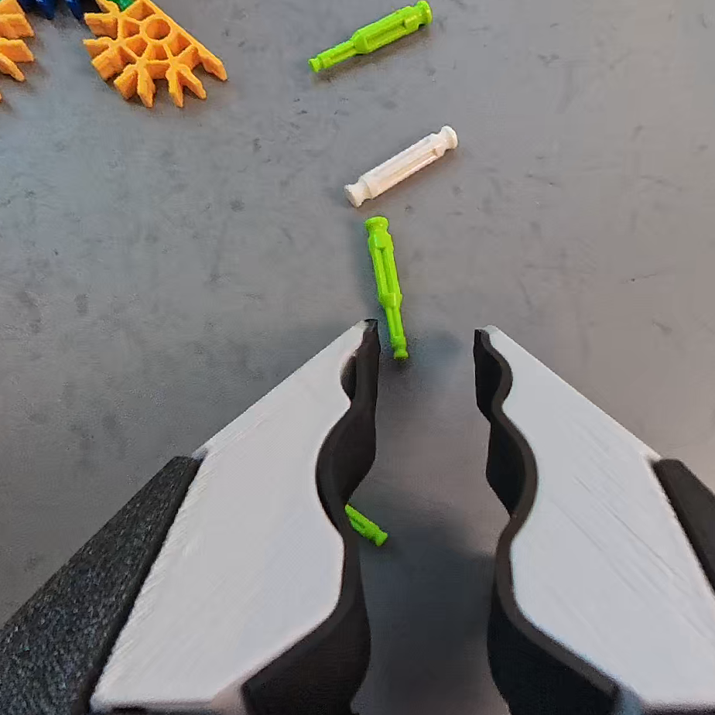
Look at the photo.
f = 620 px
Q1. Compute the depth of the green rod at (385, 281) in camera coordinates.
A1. 16.0 cm

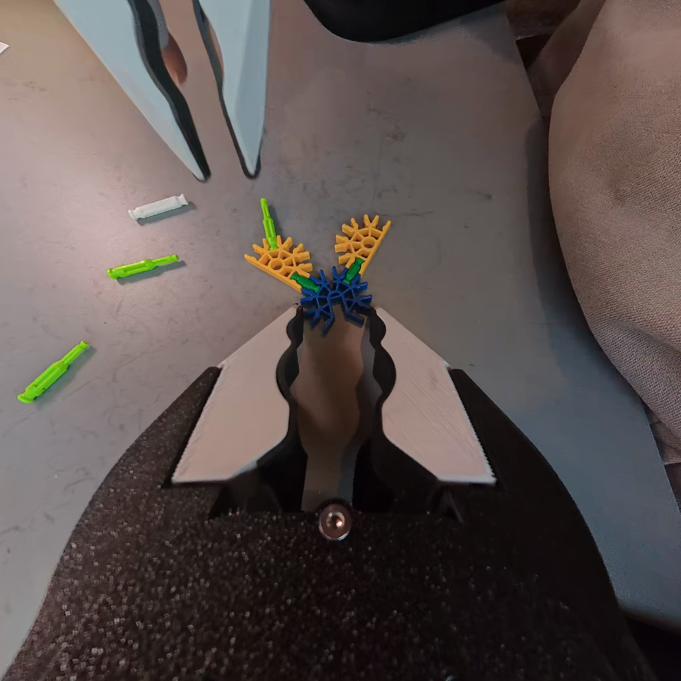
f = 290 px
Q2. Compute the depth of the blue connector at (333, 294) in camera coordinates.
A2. 15.4 cm

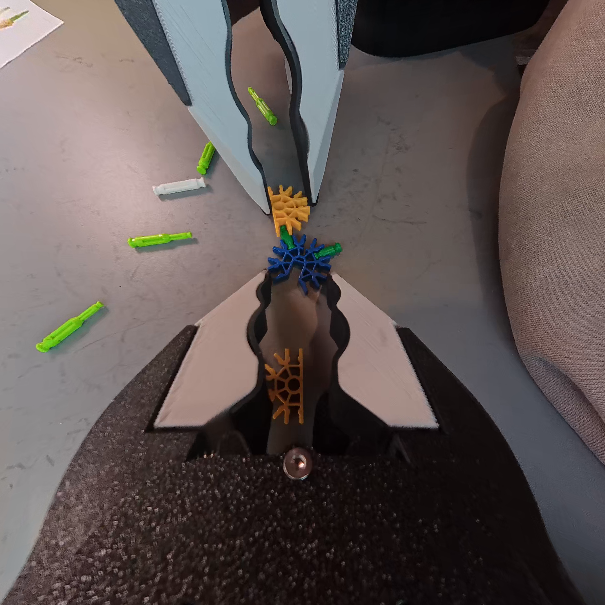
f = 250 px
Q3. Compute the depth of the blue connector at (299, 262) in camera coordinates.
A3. 15.2 cm

